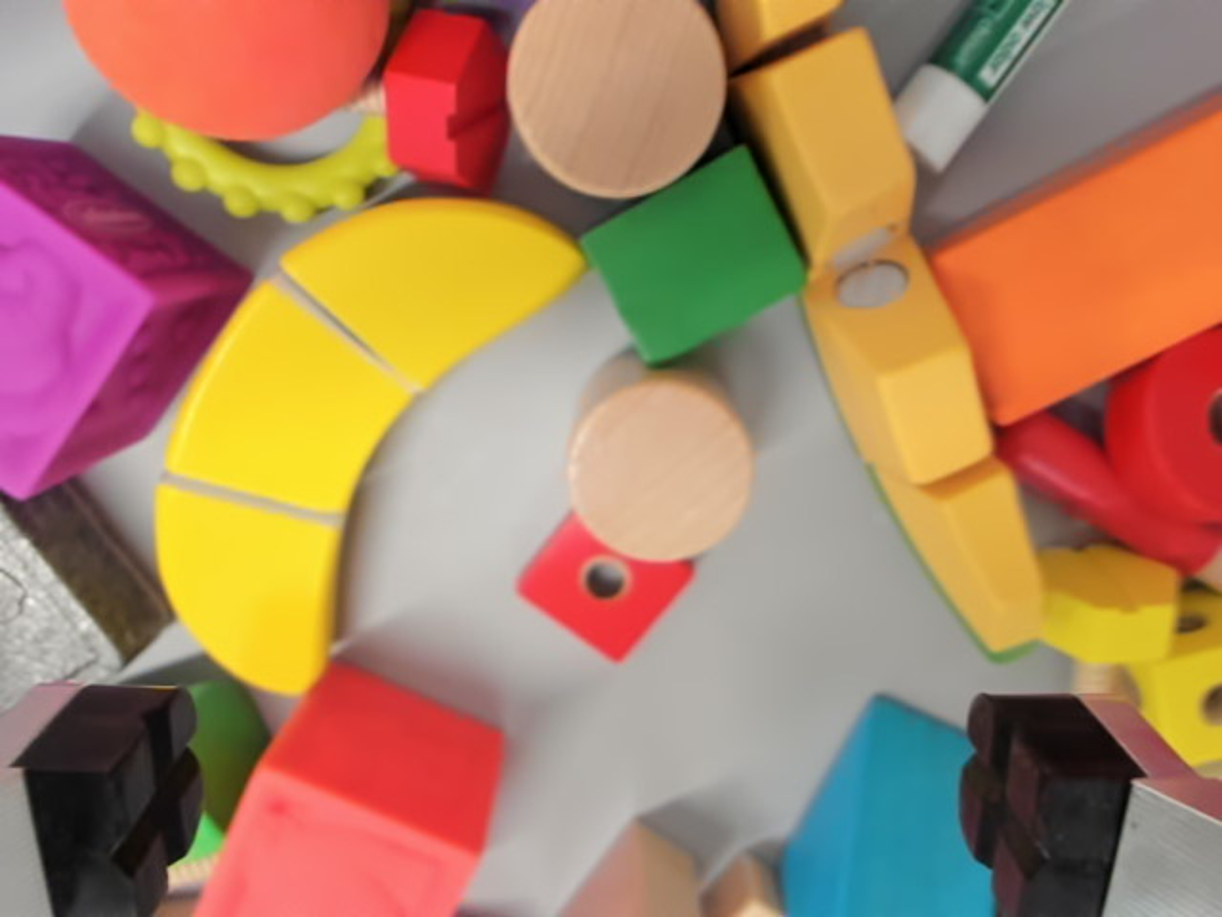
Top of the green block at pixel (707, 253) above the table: 3 cm
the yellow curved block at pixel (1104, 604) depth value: 23 cm
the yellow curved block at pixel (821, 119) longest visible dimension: 4 cm
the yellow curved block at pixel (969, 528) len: 4 cm
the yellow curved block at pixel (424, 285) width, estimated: 5 cm
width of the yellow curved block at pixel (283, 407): 4 cm
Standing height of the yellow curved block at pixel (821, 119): 5 cm
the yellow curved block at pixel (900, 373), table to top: 4 cm
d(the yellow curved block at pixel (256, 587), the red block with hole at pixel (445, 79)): 13 cm
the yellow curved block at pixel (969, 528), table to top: 5 cm
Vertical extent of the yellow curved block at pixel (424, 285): 3 cm
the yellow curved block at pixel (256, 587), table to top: 3 cm
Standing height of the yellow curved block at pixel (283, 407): 3 cm
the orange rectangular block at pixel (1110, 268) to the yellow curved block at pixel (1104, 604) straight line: 8 cm
